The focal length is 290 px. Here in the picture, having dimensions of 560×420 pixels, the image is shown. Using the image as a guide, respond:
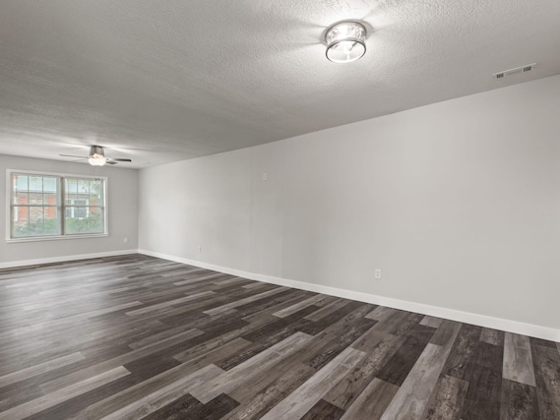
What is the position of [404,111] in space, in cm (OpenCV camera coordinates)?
(155, -123, 358)

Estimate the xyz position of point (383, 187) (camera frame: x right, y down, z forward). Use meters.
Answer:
(1.36, -0.30, 3.77)

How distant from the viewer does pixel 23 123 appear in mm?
4044

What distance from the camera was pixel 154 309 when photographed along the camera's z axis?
3749mm

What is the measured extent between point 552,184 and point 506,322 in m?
1.43

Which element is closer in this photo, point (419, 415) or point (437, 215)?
point (419, 415)

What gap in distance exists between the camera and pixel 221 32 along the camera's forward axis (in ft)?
6.65

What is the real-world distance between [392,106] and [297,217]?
84.9 inches

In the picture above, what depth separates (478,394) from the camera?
1.95 meters

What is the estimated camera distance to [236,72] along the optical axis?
8.52 feet

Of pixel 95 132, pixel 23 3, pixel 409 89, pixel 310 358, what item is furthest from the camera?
pixel 95 132

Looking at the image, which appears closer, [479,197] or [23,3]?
[23,3]

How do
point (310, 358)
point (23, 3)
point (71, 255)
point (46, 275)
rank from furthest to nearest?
point (71, 255) > point (46, 275) > point (310, 358) > point (23, 3)

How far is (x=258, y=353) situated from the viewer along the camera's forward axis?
2563 mm

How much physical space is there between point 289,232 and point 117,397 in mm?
3250

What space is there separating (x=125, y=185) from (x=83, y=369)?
22.2 feet

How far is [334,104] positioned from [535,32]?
1.81 meters

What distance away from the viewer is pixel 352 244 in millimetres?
4072

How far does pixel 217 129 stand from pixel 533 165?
3847 millimetres

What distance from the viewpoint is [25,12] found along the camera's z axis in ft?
5.94

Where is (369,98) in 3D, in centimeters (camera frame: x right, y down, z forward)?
(99, -123, 318)

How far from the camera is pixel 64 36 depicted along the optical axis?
2.06 meters

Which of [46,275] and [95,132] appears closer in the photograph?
[95,132]
